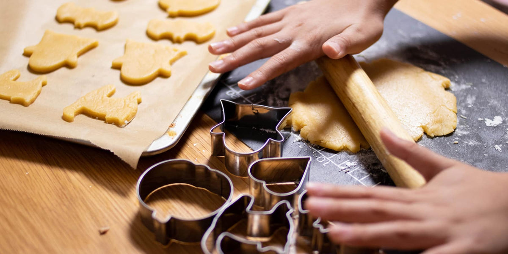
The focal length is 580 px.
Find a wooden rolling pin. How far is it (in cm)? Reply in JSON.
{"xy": [370, 114], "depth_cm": 46.5}
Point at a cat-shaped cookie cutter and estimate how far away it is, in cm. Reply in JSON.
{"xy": [248, 130], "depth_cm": 50.9}
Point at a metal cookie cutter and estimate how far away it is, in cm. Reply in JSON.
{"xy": [180, 177], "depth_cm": 45.6}
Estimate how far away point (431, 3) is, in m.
0.69
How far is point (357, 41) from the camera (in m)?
0.53
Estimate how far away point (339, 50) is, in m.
0.51
